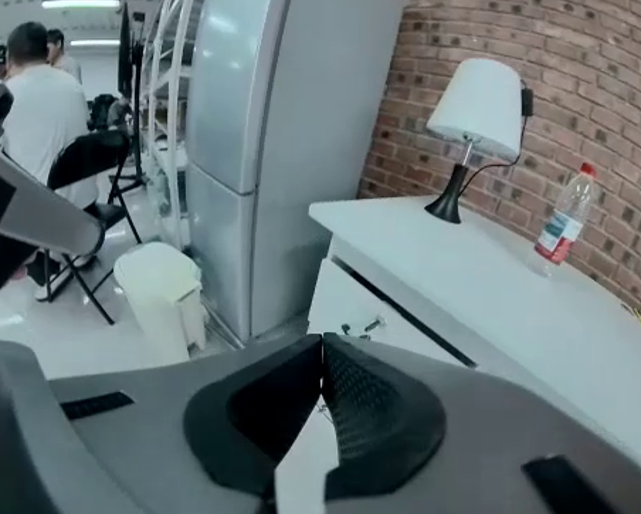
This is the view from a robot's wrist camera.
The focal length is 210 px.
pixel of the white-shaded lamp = (478, 114)
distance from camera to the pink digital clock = No pink digital clock in this image
